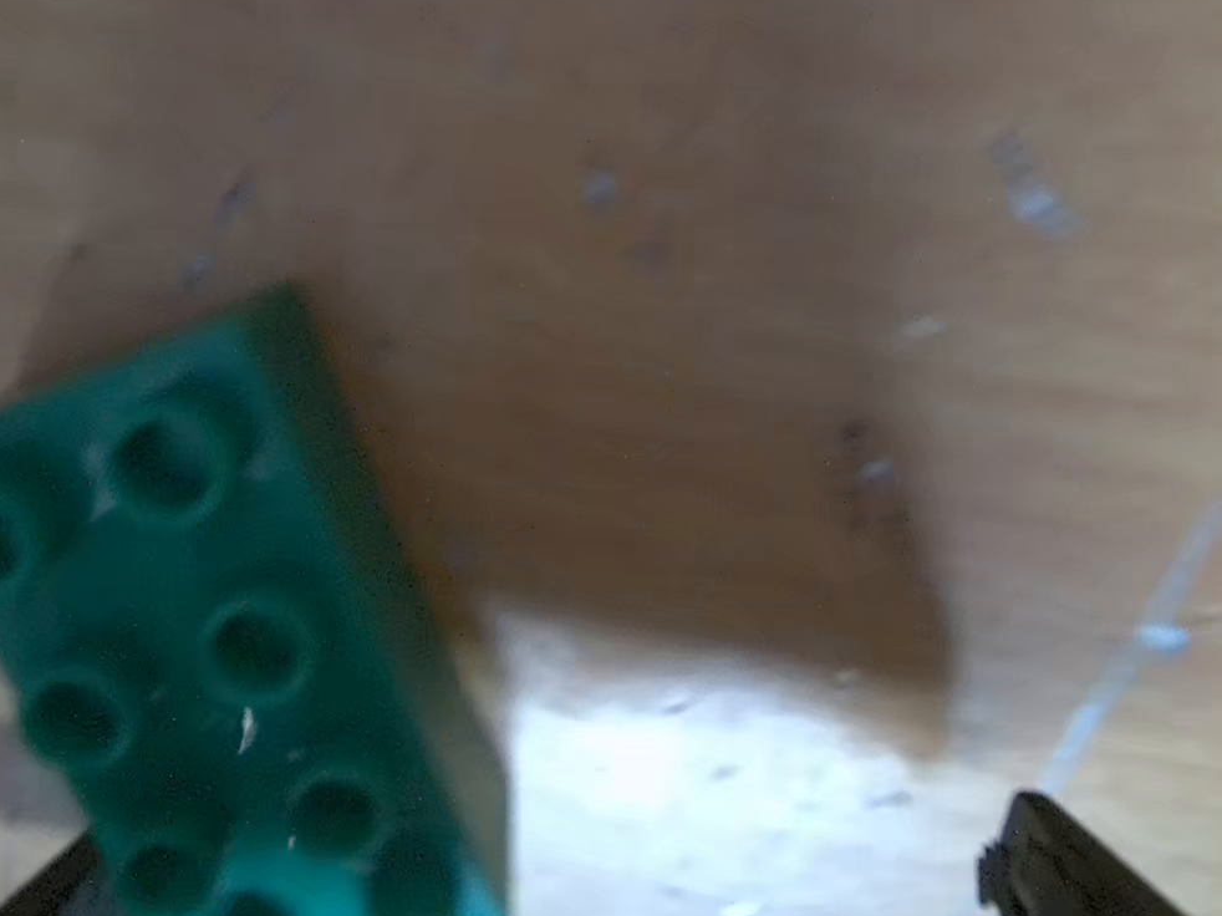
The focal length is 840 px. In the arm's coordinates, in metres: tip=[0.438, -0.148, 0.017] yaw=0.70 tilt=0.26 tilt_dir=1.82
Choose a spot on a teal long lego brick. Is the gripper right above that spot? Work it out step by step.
Teal long lego brick: at (157, 542)
Where the gripper would land: (552, 792)
Gap right in the image ≈ -0.036 m
Gap up in the image ≈ 0.042 m
Image right, in the arm's axes = (cos(yaw), sin(yaw)) = (cos(0.70), sin(0.70)) = (0.765, 0.644)
Image up, in the arm's axes = (-sin(yaw), cos(yaw)) = (-0.644, 0.765)
Move = gap right × image right + gap up × image up = -0.036 × (0.765, 0.644) + 0.042 × (-0.644, 0.765) = (-0.055, 0.009) m
New position = tip + move = (0.438, -0.148) + (-0.055, 0.009) = (0.383, -0.139) m
Distance to move = √((-0.055)² + 0.009²) = 0.056 m
Lined up (within 0.02 m)? 0.056 ≥ 0.02, so no
